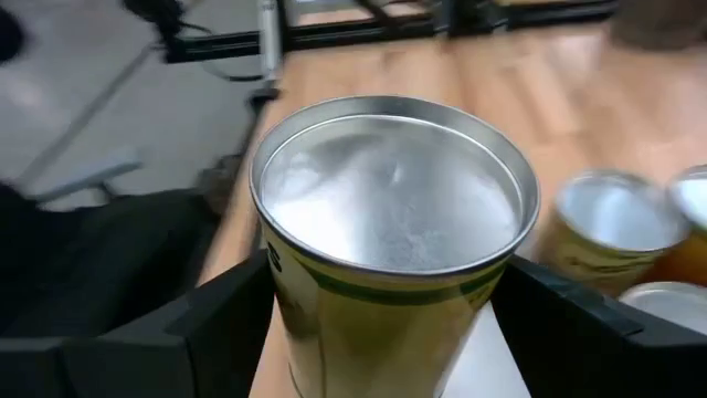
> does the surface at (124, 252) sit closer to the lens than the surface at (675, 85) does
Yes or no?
No.
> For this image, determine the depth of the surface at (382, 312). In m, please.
0.075 m.
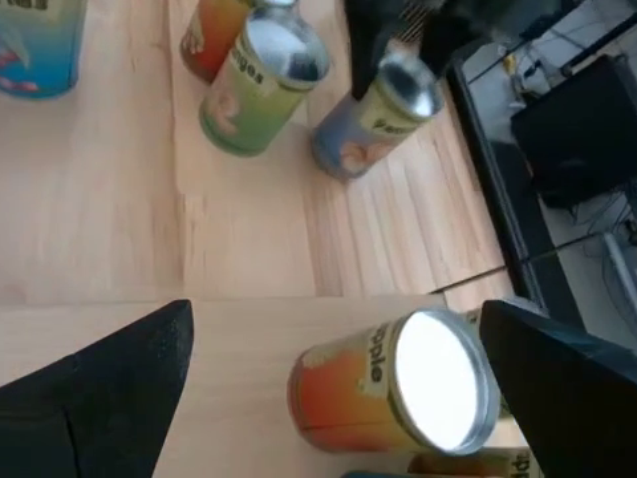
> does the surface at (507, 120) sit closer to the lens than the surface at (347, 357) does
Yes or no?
No.
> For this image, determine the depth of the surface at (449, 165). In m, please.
0.535 m.
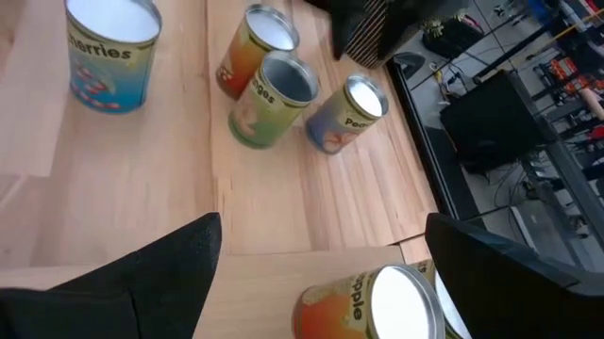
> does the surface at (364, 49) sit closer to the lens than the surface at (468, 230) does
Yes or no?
No.
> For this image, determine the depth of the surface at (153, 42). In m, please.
0.255 m.
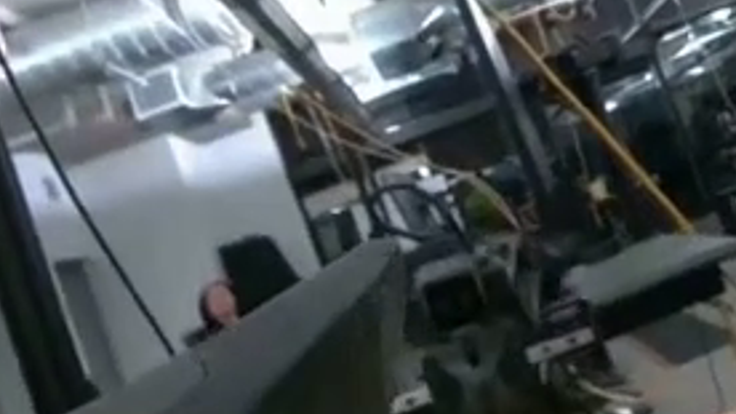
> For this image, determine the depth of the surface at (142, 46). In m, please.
4.675 m.
